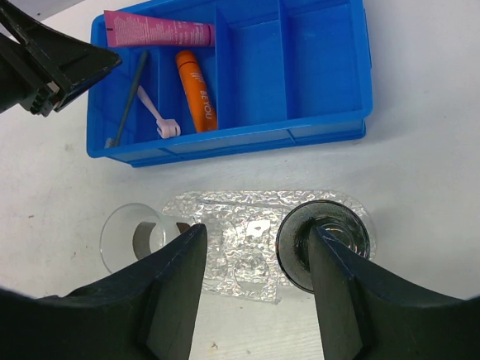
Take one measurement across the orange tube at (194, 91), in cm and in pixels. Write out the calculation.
Real size: about 2.8 cm
Opposite edges: (186, 94), (206, 88)
Apparent size = sqrt((206 - 186)^2 + (94 - 88)^2) = 21 px
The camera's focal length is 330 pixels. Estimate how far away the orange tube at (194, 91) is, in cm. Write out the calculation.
Distance = focal length * real size / apparent size = 330 * 2.8 / 21 = 44.0 cm
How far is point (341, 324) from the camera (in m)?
0.089
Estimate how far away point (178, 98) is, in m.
0.462
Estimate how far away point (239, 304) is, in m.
0.414
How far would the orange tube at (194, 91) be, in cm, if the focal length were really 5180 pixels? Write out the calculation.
Distance = focal length * real size / apparent size = 5180 * 2.8 / 21 = 690.7 cm
